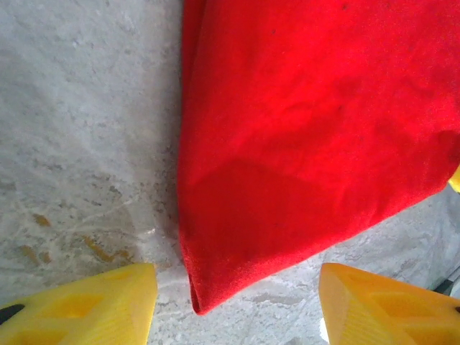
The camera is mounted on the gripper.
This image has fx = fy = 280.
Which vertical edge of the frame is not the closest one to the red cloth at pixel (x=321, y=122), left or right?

Left

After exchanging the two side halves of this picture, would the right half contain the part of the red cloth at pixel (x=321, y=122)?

No

